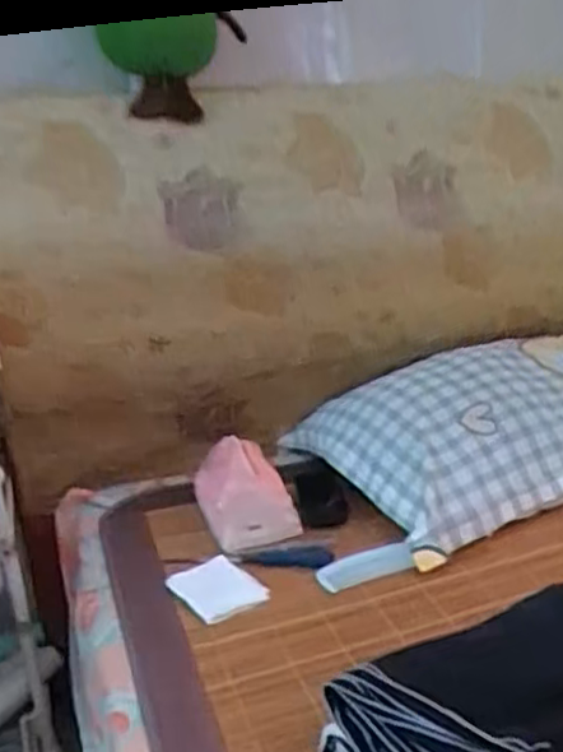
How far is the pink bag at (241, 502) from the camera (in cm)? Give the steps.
Edge pixels: (221, 438), (271, 545)
Real size ≈ 13.5 cm
Size in pixels = √((271 − 221)² + (545 − 438)²) = 118 px
Focal length ≈ 800 px
Distance from the camera = focal length × real size / size in pixels = 800 × 13.5 / 118 = 91.5 cm
